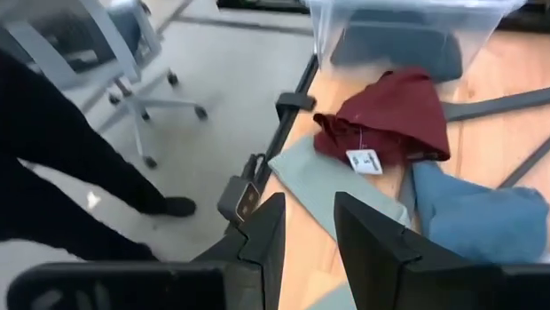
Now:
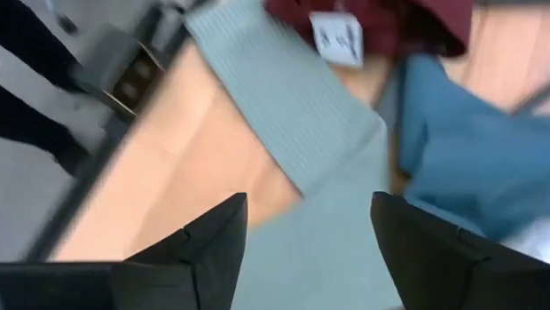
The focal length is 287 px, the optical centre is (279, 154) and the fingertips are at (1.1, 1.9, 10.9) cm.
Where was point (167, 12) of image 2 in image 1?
[257, 159]
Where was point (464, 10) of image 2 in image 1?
[440, 134]
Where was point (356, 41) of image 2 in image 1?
[375, 160]
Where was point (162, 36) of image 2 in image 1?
[256, 173]
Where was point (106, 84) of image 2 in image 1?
[235, 208]
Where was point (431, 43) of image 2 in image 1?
[428, 154]
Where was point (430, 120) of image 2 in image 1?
[435, 201]
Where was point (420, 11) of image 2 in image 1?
[411, 138]
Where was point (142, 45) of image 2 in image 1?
[251, 183]
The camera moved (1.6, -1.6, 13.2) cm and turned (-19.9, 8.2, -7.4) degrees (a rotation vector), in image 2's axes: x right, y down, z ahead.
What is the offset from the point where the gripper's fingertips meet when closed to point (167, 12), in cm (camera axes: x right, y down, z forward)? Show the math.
In image 1: (257, 159)
Lens distortion: small
Without the rotation = (257, 159) rotated by (19.9, -8.2, 7.4) degrees = (218, 49)
Parallax in x = 218 - 167 = 51 px
Pixels from centre = 218 - 279 = -61 px
Depth = (focal length · move right - pixels from centre · move ahead) / parallax = (287 · 1.6 - (-61) · 13.2) / 51 = (459.2 - (-805.2)) / 51 = 1264.4 / 51 = 24.8 cm
Right of the camera ≈ -9.8 cm
Down from the camera ≈ -12.3 cm
Offset = (right, down, depth) - fingertips = (-9.8, -12.3, 24.8) - (1.1, 1.9, 10.9) = (-10.9, -14.2, 13.9) cm
Between the fingers? no
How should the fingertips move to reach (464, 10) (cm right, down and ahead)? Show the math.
In image 1: (440, 134)
Lens distortion: small
Without the rotation = (440, 134) rotated by (19.9, -8.2, 7.4) degrees = (407, 52)
Parallax in x = 407 - 464 = -57 px
Pixels from centre = 407 - 279 = 128 px
Depth = (focal length · move right - pixels from centre · move ahead) / parallax = (287 · 1.6 - 128 · 13.2) / (-57) = (459.2 - 1689.6) / (-57) = -1230.4 / (-57) = 21.6 cm
Right of the camera ≈ 14.1 cm
Down from the camera ≈ -11.0 cm
Offset = (right, down, depth) - fingertips = (14.1, -11.0, 21.6) - (1.1, 1.9, 10.9) = (13.0, -12.9, 10.7) cm
Between the fingers? no
